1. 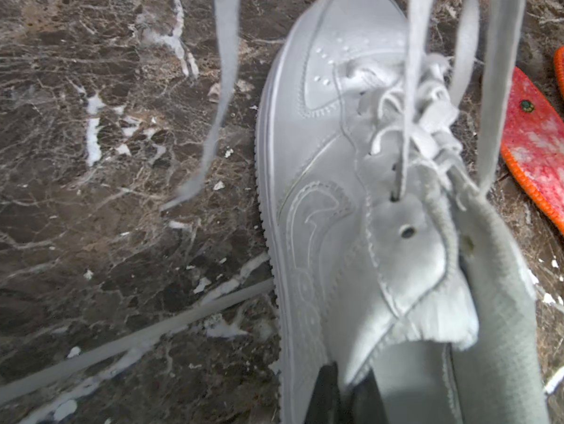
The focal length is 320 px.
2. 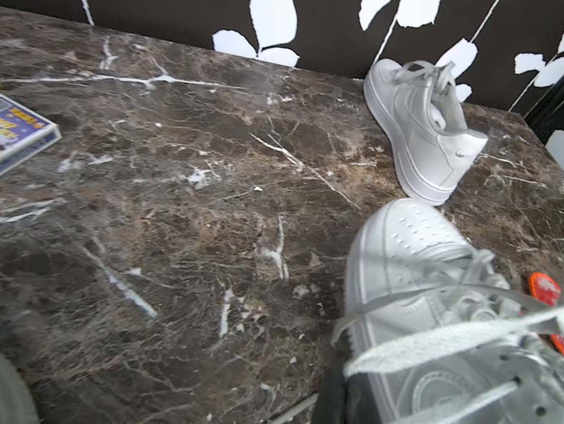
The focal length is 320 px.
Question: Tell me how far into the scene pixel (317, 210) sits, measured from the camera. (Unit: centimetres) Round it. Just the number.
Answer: 37

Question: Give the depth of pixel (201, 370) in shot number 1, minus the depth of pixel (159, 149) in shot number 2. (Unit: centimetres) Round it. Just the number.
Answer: -21

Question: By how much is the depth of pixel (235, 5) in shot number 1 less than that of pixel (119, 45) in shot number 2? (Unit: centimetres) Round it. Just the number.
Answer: 23

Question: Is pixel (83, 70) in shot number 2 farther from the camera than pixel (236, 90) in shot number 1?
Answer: Yes.

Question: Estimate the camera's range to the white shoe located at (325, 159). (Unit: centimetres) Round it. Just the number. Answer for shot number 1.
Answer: 14

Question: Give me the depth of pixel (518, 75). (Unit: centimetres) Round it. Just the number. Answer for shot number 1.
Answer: 24

